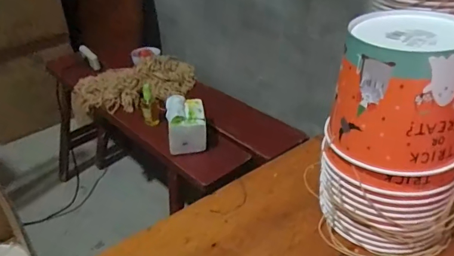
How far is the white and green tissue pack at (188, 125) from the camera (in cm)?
105.1
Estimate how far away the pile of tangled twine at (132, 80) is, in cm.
132.6
